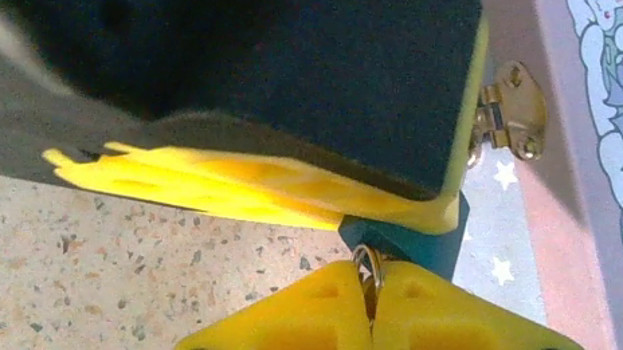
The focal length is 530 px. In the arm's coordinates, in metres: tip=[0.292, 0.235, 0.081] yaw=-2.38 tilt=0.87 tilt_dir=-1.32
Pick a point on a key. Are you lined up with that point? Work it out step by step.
Key: at (365, 264)
Spot straight below the gripper: (251, 275)
Gap right in the picture ≈ -0.004 m
Gap up in the picture ≈ 0.005 m
Picture right, in the arm's axes = (cos(yaw), sin(yaw)) = (cos(-2.38), sin(-2.38)) = (-0.724, -0.690)
Picture up, in the arm's axes = (-sin(yaw), cos(yaw)) = (0.690, -0.724)
Move = gap right × picture right + gap up × picture up = -0.004 × (-0.724, -0.690) + 0.005 × (0.690, -0.724) = (0.006, -0.001) m
Goal = tip + move = (0.292, 0.235) + (0.006, -0.001) = (0.298, 0.234) m
Distance to move = √(0.006² + (-0.001)²) = 0.006 m
Lined up (within 0.02 m)? 0.006 < 0.02, so yes
